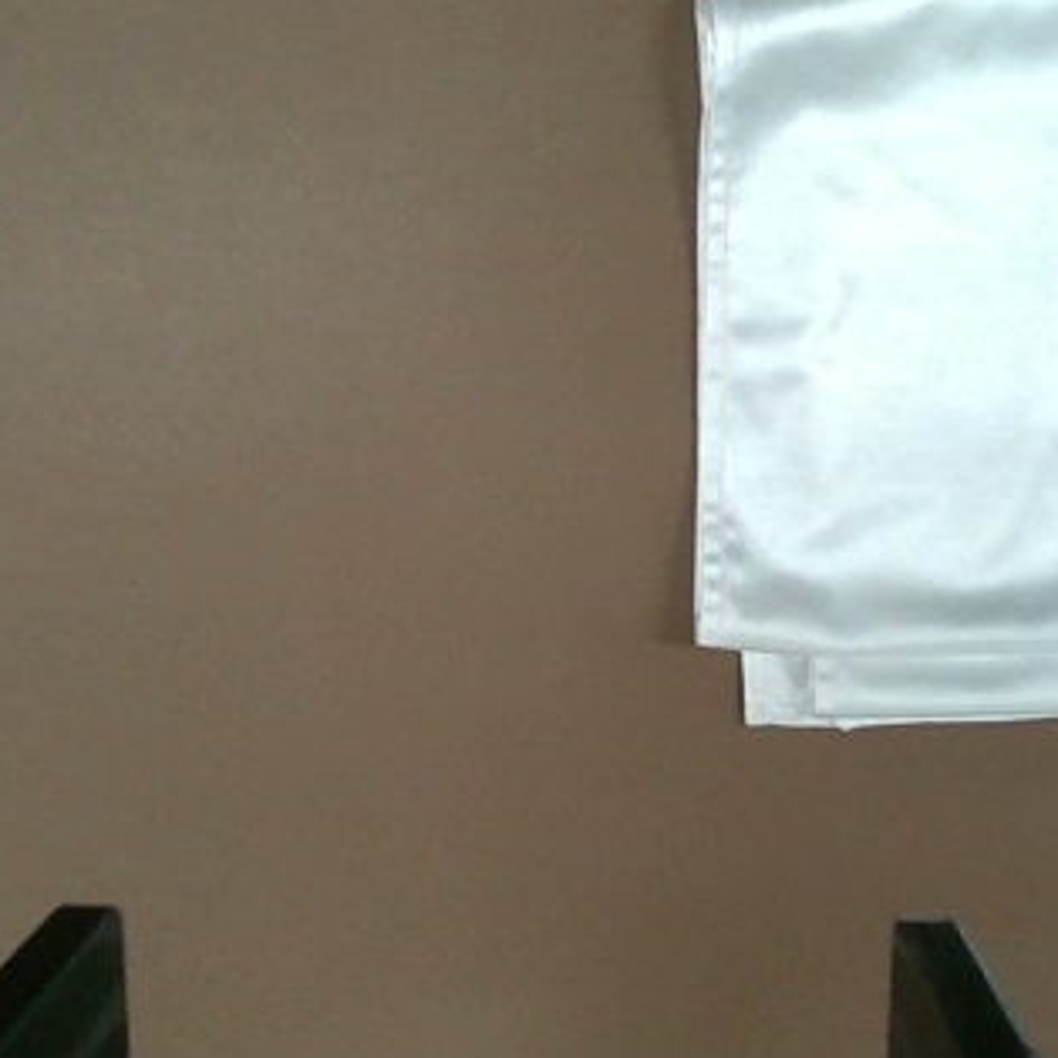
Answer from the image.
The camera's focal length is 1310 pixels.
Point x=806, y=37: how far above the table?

~0.7 inches.

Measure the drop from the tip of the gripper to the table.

~18.6 inches.

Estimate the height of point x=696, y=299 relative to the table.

~0.0 inches.

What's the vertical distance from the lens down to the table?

~24.8 inches.

